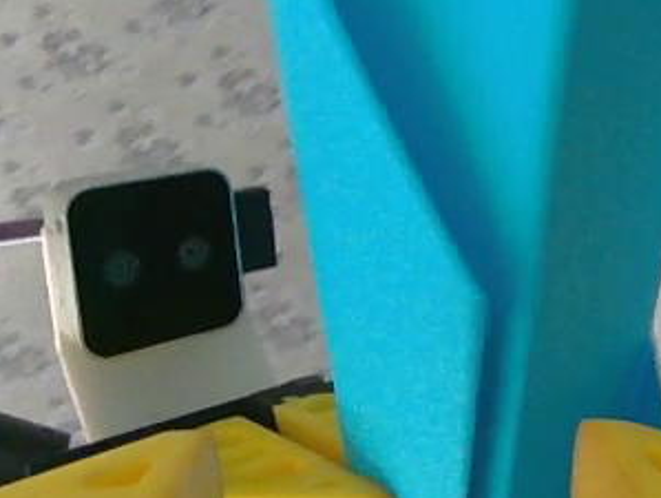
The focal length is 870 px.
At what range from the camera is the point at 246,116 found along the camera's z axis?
653mm

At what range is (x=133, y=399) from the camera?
21.5 centimetres

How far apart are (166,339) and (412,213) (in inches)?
4.76

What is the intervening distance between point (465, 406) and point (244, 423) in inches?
3.34

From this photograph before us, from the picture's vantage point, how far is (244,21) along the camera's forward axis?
25.05 inches

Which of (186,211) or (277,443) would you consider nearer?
(277,443)

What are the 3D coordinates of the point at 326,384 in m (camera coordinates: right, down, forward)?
(-0.001, 0.031, 0.210)

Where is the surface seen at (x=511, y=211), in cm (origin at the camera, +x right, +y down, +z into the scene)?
(2.1, -0.5, 10.1)

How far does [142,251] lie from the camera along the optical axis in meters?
0.21

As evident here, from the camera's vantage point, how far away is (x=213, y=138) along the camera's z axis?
0.66 m

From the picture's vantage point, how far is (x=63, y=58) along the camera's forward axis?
63.0 cm

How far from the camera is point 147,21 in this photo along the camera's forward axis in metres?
0.63

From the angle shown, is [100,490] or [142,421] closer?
[100,490]

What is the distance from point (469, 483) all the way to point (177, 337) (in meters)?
0.11

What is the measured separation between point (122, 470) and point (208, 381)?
0.14 m

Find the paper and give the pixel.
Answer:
[542, 118]

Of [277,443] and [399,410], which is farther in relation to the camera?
[277,443]

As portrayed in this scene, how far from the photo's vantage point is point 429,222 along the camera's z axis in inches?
4.28
